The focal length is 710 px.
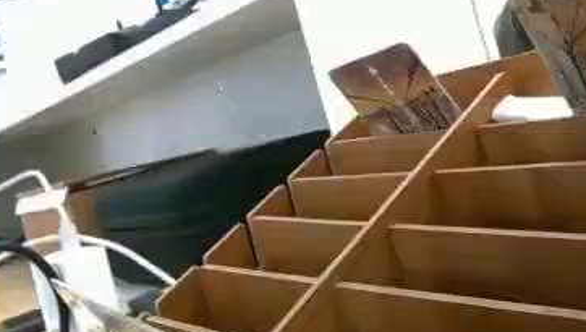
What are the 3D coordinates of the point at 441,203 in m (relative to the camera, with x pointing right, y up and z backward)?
(0.047, -0.012, -0.222)

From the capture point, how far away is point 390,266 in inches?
8.34

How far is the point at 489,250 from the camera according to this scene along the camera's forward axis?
6.93 inches

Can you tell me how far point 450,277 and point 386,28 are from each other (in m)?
0.37

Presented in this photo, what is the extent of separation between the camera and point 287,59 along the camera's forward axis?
0.77m

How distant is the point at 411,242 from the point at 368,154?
0.302 ft

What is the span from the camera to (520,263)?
0.17m

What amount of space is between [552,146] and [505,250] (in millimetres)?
51

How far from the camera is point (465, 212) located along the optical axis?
0.703 feet

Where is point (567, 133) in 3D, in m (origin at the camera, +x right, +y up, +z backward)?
(0.081, 0.009, -0.201)

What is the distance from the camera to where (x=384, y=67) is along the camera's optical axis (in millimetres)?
256

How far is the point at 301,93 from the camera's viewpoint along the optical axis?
0.76 m

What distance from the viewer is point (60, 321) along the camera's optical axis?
0.45 meters

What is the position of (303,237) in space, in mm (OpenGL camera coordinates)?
(5, -26, -263)

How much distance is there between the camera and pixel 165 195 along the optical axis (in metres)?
0.68

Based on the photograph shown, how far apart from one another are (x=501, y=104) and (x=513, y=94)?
0.033 ft
